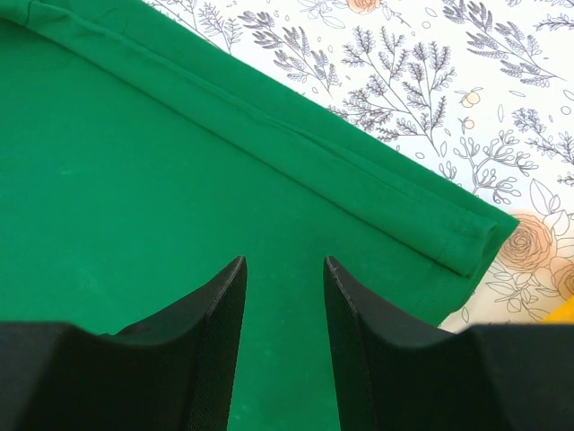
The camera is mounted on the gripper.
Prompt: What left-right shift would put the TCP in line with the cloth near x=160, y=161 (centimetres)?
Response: Left: 10.2cm

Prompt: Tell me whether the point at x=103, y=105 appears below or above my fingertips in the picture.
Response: Above

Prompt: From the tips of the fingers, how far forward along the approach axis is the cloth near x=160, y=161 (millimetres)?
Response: 137mm

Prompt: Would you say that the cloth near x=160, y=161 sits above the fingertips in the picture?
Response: Yes

